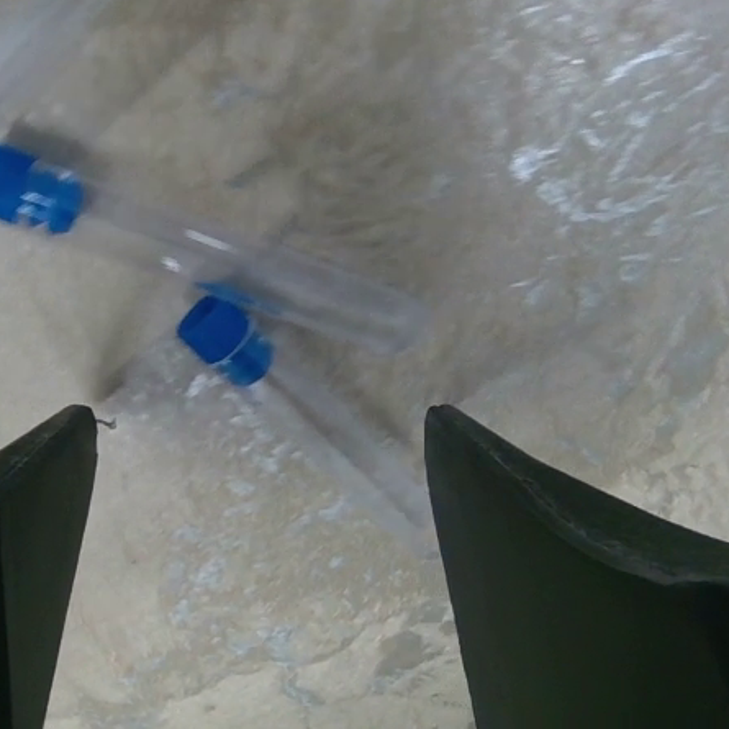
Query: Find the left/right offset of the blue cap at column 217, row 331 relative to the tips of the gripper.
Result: left by 0.8 cm
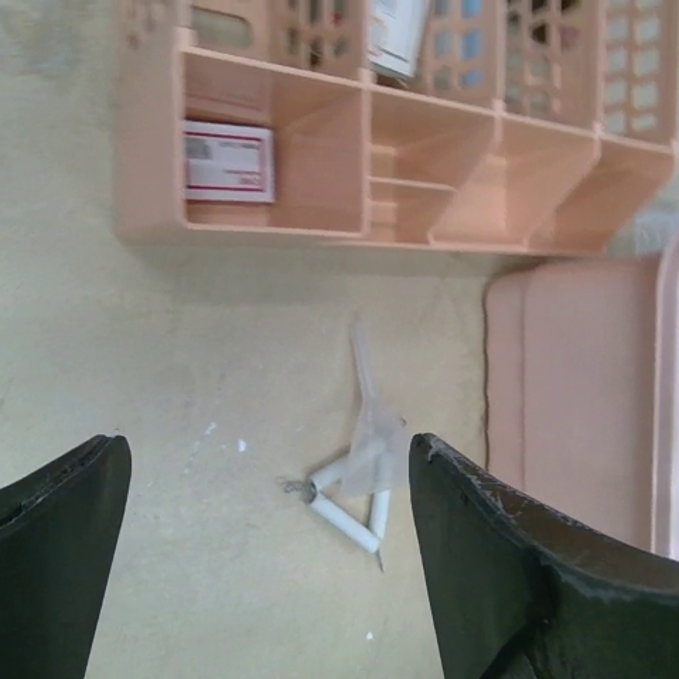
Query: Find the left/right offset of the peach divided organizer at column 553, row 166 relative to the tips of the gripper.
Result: right by 15.6 cm
